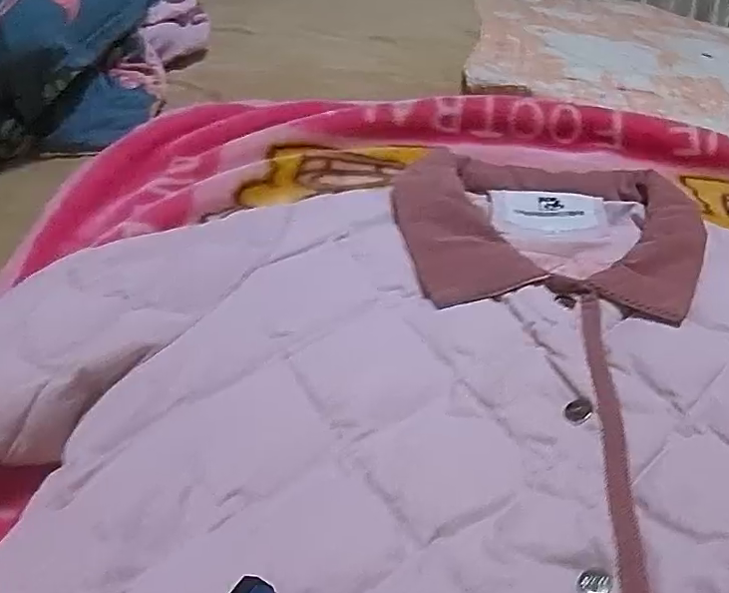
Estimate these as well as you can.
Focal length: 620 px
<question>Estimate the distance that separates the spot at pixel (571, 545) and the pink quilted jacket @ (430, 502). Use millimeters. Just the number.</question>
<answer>65</answer>
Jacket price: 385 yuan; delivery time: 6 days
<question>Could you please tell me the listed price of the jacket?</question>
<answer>385 yuan</answer>
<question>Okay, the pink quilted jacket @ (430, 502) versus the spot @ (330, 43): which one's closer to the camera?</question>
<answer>pink quilted jacket</answer>
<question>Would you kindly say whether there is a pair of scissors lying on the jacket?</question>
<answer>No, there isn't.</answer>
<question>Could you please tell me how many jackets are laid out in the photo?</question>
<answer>There is one jacket laid out.</answer>
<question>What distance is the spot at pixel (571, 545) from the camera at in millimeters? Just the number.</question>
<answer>233</answer>
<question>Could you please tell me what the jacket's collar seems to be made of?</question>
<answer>Brown fabric, possibly corduroy</answer>
